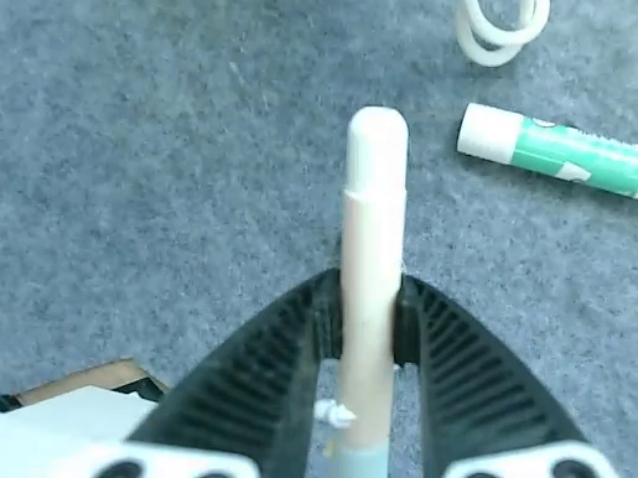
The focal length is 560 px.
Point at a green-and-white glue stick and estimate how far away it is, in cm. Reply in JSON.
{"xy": [571, 151], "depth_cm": 21.0}
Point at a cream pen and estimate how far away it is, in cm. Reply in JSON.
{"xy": [372, 206], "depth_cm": 10.8}
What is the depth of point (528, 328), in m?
0.222
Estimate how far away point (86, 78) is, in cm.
26.8
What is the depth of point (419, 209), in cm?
23.4
